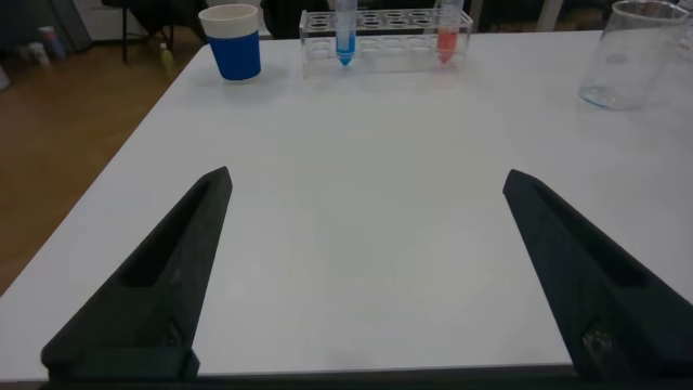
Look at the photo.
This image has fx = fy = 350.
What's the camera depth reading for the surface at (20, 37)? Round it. 252cm
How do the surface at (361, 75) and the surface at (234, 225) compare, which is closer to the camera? The surface at (234, 225)
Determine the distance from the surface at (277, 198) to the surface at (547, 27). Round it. 193cm
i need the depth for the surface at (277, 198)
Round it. 33cm
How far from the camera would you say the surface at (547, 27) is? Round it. 170cm
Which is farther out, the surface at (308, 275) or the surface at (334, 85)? The surface at (334, 85)
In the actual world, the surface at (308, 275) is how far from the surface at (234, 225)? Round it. 9cm
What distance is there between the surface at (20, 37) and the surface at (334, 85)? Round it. 323cm
